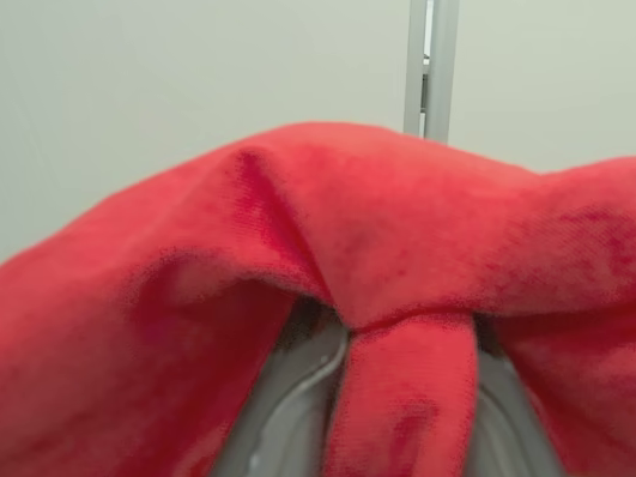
Measured from the camera, the farther of point 486,287 and point 179,82 is point 179,82.
The range from the camera to point 85,134 is 721 mm.
Seen from the camera, point 191,30 lies at a depth of 740 mm.
Of point 628,445 and point 107,0, the one with the larger depth is point 107,0.
Point 25,109 is at a depth of 691 mm.
